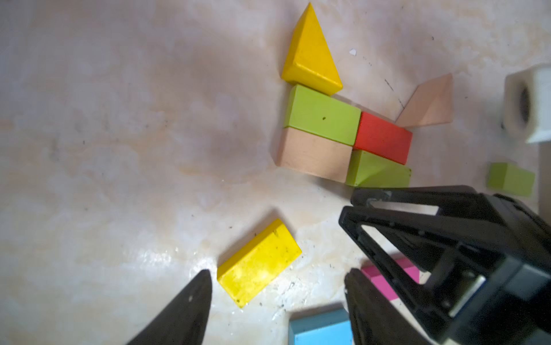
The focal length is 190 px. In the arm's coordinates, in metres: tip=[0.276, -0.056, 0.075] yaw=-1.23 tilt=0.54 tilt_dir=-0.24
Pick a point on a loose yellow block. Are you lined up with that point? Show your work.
Loose yellow block: at (259, 262)
Where the gripper would land: (256, 239)
Error right in the picture: about 0.002 m
Error up in the picture: about -0.016 m
Picture right, in the arm's axes = (cos(yaw), sin(yaw)) = (cos(-1.23), sin(-1.23)) = (0.334, -0.942)
Picture up, in the arm's axes = (-sin(yaw), cos(yaw)) = (0.942, 0.334)
Move = error right * picture right + error up * picture up = 0.002 * (0.334, -0.942) + (-0.016) * (0.942, 0.334) = (-0.014, -0.007) m
Target = tip + move = (0.276, -0.056) + (-0.014, -0.007) = (0.262, -0.063) m
Distance to move = sqrt((-0.014)^2 + (-0.007)^2) = 0.016 m
Lined up (within 0.02 m)? 0.016 < 0.02, so yes
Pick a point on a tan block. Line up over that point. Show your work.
Tan block: at (313, 157)
Where the gripper would land: (256, 239)
Error right in the picture: about 0.045 m
Error up in the picture: about 0.058 m
Picture right, in the arm's axes = (cos(yaw), sin(yaw)) = (cos(-1.23), sin(-1.23)) = (0.334, -0.942)
Picture up, in the arm's axes = (-sin(yaw), cos(yaw)) = (0.942, 0.334)
Move = error right * picture right + error up * picture up = 0.045 * (0.334, -0.942) + 0.058 * (0.942, 0.334) = (0.070, -0.023) m
Target = tip + move = (0.276, -0.056) + (0.070, -0.023) = (0.346, -0.079) m
Distance to move = sqrt(0.070^2 + (-0.023)^2) = 0.074 m
Lined up already (within 0.02 m)? 0.074 >= 0.02, so no
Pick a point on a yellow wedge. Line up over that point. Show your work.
Yellow wedge: at (310, 57)
Where the gripper would land: (256, 239)
Error right in the picture: about 0.033 m
Error up in the picture: about 0.121 m
Picture right, in the arm's axes = (cos(yaw), sin(yaw)) = (cos(-1.23), sin(-1.23)) = (0.334, -0.942)
Picture up, in the arm's axes = (-sin(yaw), cos(yaw)) = (0.942, 0.334)
Move = error right * picture right + error up * picture up = 0.033 * (0.334, -0.942) + 0.121 * (0.942, 0.334) = (0.125, 0.009) m
Target = tip + move = (0.276, -0.056) + (0.125, 0.009) = (0.401, -0.047) m
Distance to move = sqrt(0.125^2 + 0.009^2) = 0.125 m
Lined up already (within 0.02 m)? 0.125 >= 0.02, so no
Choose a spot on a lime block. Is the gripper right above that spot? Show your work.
Lime block: at (323, 119)
Where the gripper would land: (256, 239)
Error right in the picture: about 0.053 m
Error up in the picture: about 0.086 m
Picture right, in the arm's axes = (cos(yaw), sin(yaw)) = (cos(-1.23), sin(-1.23)) = (0.334, -0.942)
Picture up, in the arm's axes = (-sin(yaw), cos(yaw)) = (0.942, 0.334)
Move = error right * picture right + error up * picture up = 0.053 * (0.334, -0.942) + 0.086 * (0.942, 0.334) = (0.099, -0.021) m
Target = tip + move = (0.276, -0.056) + (0.099, -0.021) = (0.375, -0.077) m
Distance to move = sqrt(0.099^2 + (-0.021)^2) = 0.101 m
Lined up (within 0.02 m)? 0.101 >= 0.02, so no
